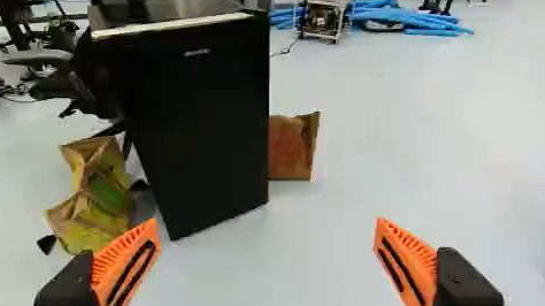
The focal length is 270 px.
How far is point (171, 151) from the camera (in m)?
0.871
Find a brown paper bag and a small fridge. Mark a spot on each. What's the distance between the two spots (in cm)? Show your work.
Brown paper bag: at (291, 145), depth ~ 131.0 cm
Small fridge: at (206, 114), depth ~ 85.2 cm
Gap across the image ~ 31.6 cm
Depth gap = 131.0 - 85.2 = 45.8 cm
Total distance = sqrt(gap across the image**2 + depth gap**2) = sqrt(31.6**2 + 45.8**2) = 55.6 cm
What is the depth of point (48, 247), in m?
1.109
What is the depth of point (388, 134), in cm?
171.6
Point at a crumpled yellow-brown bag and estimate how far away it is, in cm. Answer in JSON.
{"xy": [101, 193], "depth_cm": 109.3}
